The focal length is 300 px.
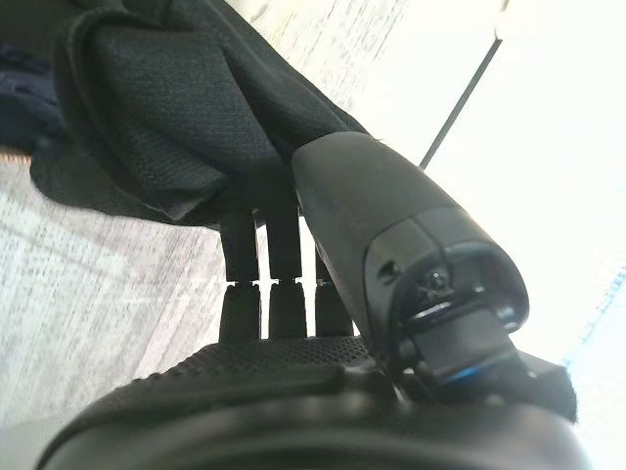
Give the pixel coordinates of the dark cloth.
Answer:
(165, 107)

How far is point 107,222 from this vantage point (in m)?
0.87
